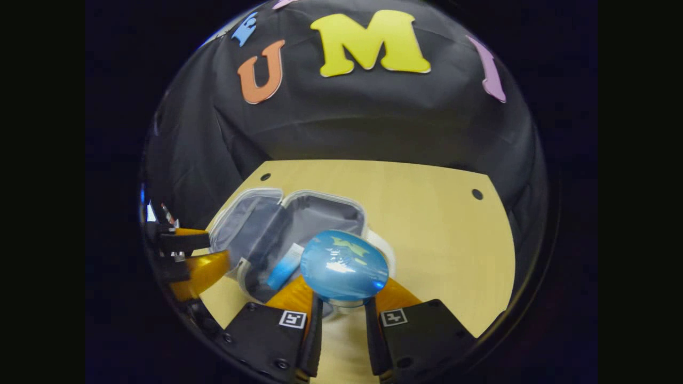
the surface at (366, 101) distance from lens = 49.3 centimeters.
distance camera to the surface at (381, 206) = 46.8 centimeters.
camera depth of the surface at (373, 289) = 7.7 centimeters.
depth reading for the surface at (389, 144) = 60.9 centimeters.
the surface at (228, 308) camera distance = 29.8 centimeters.
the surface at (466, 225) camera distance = 36.8 centimeters.
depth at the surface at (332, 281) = 7.9 centimeters.
